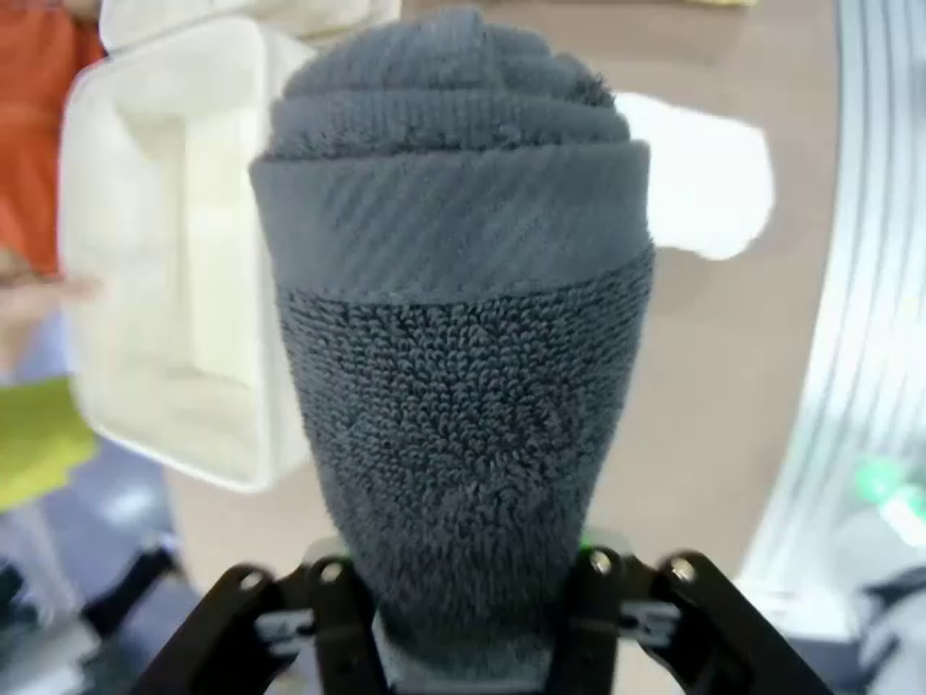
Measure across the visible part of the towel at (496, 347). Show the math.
True span ≈ 5.9 cm
Endpoints: (297, 386), (642, 319)
Apparent span = √((642 - 297)² + (386 - 319)²) = 351 px
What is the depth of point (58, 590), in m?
2.49
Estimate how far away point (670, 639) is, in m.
0.10
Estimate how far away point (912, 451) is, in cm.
39.9
